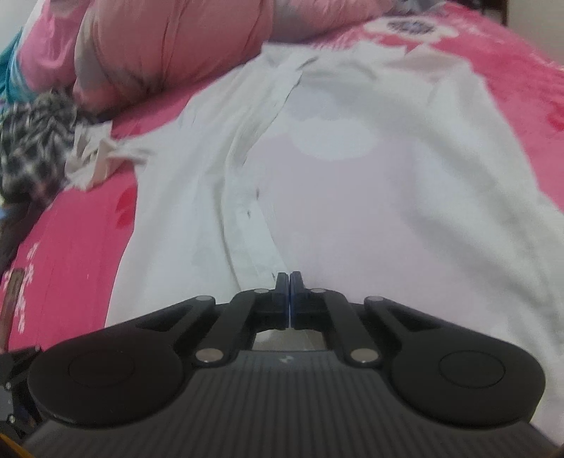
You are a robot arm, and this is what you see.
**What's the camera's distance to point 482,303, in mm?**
It's about 121 mm away.

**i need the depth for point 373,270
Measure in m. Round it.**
That's 0.17 m.

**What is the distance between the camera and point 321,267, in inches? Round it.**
It's roughly 7 in from the lens.

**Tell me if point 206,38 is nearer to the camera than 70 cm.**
Yes.

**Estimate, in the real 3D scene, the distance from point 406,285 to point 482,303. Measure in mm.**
~53 mm

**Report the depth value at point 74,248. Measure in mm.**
Close to 306 mm.

